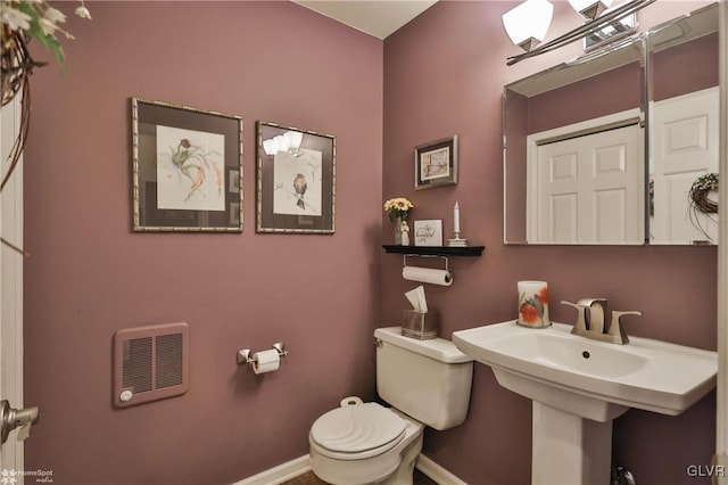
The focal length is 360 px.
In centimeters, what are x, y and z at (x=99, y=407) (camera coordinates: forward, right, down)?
(141, -105, 65)

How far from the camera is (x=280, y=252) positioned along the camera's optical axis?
186 centimetres

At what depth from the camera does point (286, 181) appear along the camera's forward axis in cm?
187

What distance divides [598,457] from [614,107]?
3.81 feet

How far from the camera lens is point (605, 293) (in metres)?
1.27

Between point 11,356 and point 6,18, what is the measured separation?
1.23 metres

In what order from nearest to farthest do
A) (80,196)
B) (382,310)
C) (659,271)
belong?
(659,271), (80,196), (382,310)

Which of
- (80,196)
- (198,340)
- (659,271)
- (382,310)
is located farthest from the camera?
(382,310)

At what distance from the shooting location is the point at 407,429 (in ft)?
5.53

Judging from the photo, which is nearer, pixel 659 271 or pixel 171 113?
pixel 659 271

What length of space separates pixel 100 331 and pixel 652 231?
79.8 inches

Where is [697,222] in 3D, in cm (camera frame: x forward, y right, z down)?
(106, 99, -6)

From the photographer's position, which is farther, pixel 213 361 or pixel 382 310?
pixel 382 310

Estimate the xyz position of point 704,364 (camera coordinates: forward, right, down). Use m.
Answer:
(0.97, 0.92, 0.33)

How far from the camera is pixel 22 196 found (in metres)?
1.25

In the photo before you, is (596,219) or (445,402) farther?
(445,402)

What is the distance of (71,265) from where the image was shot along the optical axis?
1.36 meters

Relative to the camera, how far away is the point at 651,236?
116 centimetres

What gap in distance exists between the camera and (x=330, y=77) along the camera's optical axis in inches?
79.4

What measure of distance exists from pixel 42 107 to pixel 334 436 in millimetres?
1723

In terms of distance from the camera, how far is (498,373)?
47.9 inches

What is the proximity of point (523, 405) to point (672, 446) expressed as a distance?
0.48 metres

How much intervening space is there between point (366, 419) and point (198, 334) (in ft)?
2.88
